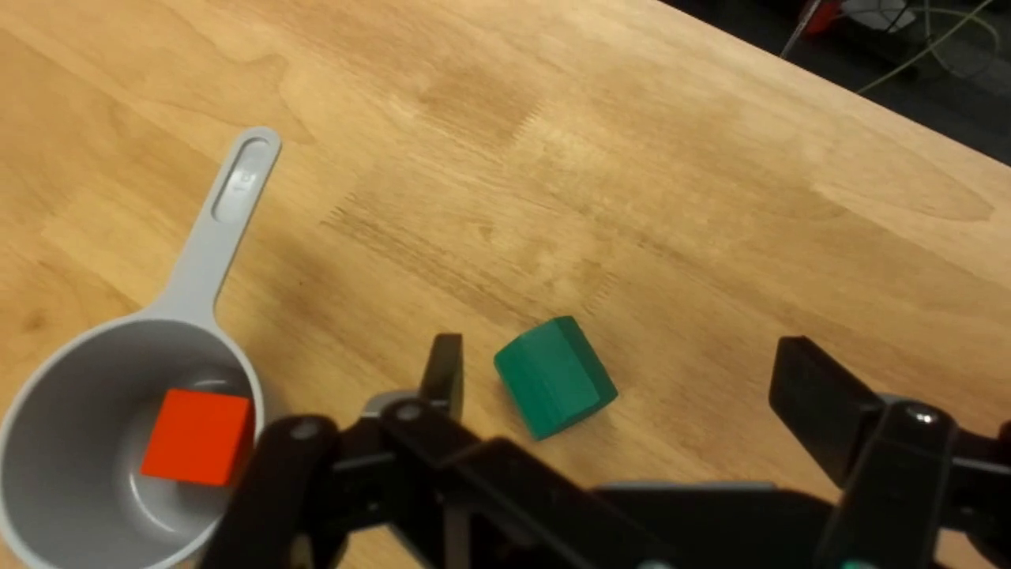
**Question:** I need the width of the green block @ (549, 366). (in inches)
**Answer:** About 1.4 inches across.

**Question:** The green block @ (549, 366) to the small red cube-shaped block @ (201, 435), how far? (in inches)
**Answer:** approx 5.2 inches

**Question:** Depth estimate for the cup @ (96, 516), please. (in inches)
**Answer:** Around 8.4 inches.

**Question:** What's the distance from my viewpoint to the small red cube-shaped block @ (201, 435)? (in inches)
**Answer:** The camera is 8.5 inches from the small red cube-shaped block @ (201, 435).

